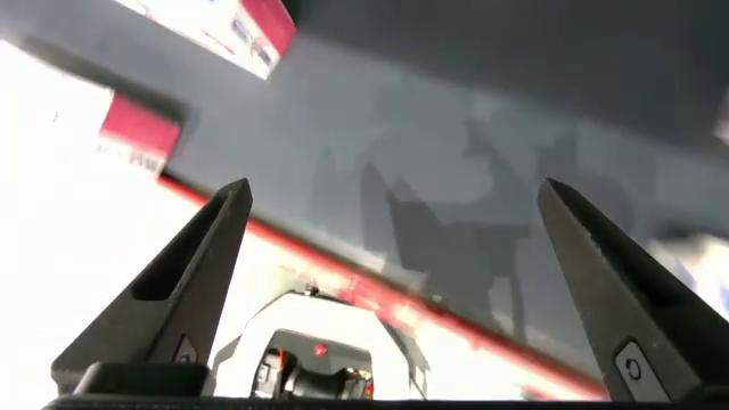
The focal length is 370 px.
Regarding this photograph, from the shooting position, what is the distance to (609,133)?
8.55 inches

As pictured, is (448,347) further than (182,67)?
No

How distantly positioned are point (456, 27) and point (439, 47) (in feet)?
0.057

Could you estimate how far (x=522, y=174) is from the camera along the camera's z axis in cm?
22.0

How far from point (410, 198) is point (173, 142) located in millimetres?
183

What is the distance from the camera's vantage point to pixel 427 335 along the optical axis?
22.2cm

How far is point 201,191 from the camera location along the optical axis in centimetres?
27.6

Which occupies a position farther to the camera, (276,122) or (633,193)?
(276,122)

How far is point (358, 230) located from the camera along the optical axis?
23.8 centimetres

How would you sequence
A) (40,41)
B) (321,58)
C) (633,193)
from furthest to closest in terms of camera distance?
(40,41) → (321,58) → (633,193)

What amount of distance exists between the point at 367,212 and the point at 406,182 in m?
0.030

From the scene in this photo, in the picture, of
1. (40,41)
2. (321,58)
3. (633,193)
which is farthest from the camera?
(40,41)

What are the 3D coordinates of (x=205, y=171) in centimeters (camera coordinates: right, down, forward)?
(-11.2, -2.3, 27.0)

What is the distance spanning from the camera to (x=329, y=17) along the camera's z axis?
0.868 ft

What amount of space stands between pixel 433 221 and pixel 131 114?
0.674 ft

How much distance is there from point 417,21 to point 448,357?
21.7 cm

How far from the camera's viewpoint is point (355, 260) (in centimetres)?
23.7

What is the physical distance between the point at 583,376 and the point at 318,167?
195 millimetres

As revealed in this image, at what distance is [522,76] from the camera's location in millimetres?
233

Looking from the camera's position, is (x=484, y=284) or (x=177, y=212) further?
(x=177, y=212)

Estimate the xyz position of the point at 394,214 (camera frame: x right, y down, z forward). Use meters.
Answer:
(0.020, 0.007, 0.232)

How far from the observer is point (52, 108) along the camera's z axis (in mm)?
244

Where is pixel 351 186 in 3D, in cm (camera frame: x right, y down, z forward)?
(-0.6, -1.1, 24.1)
